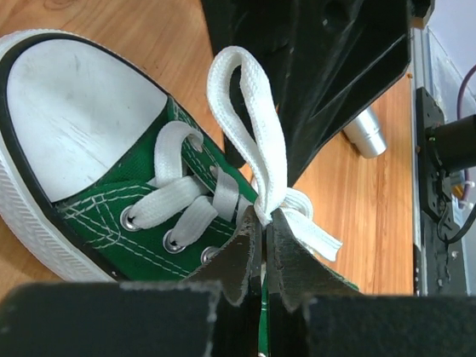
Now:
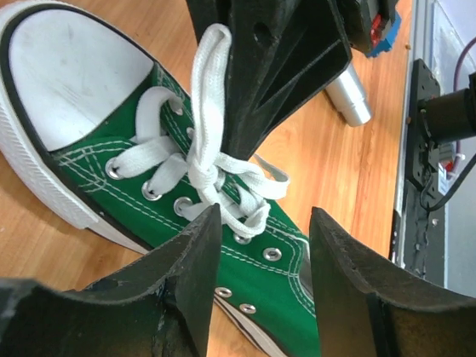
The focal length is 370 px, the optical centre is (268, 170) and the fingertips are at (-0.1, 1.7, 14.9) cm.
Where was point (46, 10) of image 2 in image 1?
[49, 40]
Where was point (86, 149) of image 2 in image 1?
[97, 198]
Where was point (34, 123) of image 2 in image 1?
[35, 170]
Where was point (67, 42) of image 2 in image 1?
[74, 74]
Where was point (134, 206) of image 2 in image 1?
[153, 261]
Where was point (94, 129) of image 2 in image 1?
[106, 173]
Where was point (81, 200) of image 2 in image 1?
[89, 259]
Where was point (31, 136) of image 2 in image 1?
[31, 185]
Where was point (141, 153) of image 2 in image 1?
[162, 199]
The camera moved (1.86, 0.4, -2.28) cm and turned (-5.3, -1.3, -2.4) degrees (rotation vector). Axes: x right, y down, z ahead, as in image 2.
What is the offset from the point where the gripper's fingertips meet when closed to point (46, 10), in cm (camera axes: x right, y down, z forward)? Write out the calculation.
Same point in image 1: (49, 40)
Lens distortion: small
With the camera's turn undone = (49, 40) rotated by (5.3, 1.3, 2.4) degrees = (58, -7)
Parallax in y = -7 - 10 = -17 px
Pixels from centre = -7 - 170 = -177 px
Depth = (focal length * move down - pixels from centre * move ahead) / parallax = (370 * 0.4 - (-177) * (-2.28)) / (-17) = (148 - 403.56) / (-17) = -255.56 / (-17) = 15.0 cm
Right of the camera: about -9.1 cm
Down from the camera: about -6.6 cm
From the fingertips = (right, down, depth) - fingertips = (-9.1, -6.6, 15.0) - (-0.1, 1.7, 14.9) = (-9.0, -8.3, 0.1) cm
Between the fingers? no
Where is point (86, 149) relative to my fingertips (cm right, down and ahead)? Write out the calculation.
Same point in image 1: (97, 198)
Lens distortion: small
With the camera's turn undone = (97, 198) rotated by (5.3, 1.3, 2.4) degrees = (107, 157)
Parallax in x = 107 - 86 = 21 px
Pixels from centre = 107 - 268 = -161 px
Depth = (focal length * move right - pixels from centre * move ahead) / parallax = (370 * 1.86 - (-161) * (-2.28)) / 21 = (688.2 - 367.08) / 21 = 321.12 / 21 = 15.3 cm
Right of the camera = (x - centre x) * depth / focal length = (86 - 268) * 15.3 / 370 = -7.5 cm
Down from the camera = (y - centre y) * depth / focal length = (149 - 170) * 15.3 / 370 = -0.9 cm
From the fingertips = (right, down, depth) - fingertips = (-7.5, -0.9, 15.3) - (-0.1, 1.7, 14.9) = (-7.4, -2.6, 0.4) cm
Between the fingers? no
